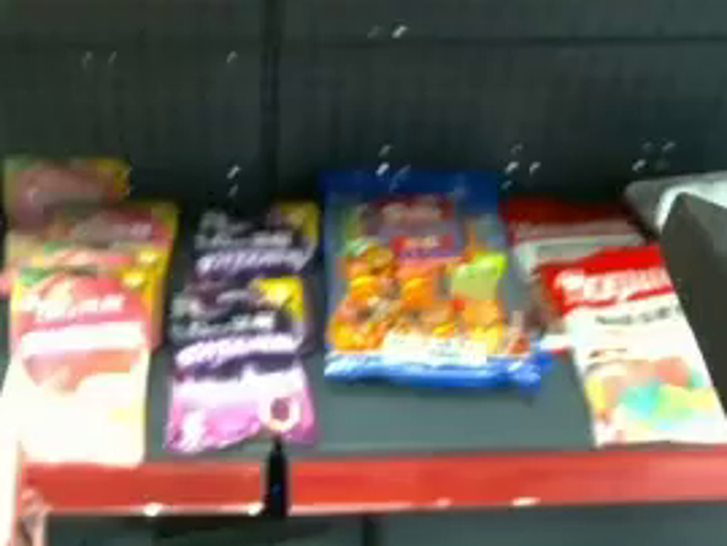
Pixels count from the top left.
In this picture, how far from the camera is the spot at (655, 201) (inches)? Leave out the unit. 32.0
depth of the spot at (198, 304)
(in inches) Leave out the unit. 28.2
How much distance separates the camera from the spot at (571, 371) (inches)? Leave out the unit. 28.1
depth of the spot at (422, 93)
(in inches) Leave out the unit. 30.8
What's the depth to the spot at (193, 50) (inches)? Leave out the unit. 28.3
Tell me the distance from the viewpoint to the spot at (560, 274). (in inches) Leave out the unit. 29.1
